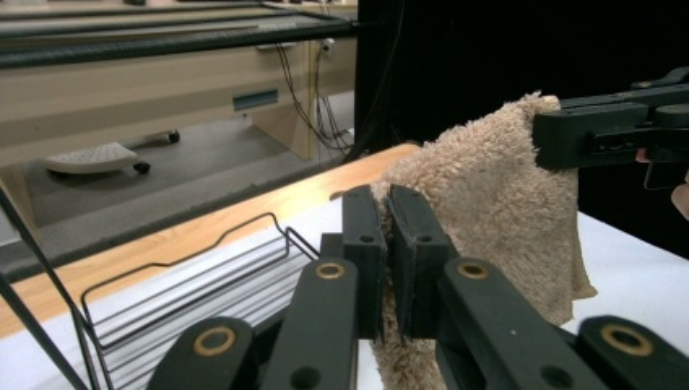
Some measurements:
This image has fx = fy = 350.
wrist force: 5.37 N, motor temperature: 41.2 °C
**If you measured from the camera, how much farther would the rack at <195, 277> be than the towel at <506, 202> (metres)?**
0.233 metres.

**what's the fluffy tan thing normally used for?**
it's normally used for drying or wiping things.

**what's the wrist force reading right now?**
5.37 N

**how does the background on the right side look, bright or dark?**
very dark, almost black

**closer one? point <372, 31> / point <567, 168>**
Point <567, 168>.

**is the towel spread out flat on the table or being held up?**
it's being held up off the table by the grippers.

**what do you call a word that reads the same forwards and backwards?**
a palindrome

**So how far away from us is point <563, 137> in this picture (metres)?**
0.142 metres.

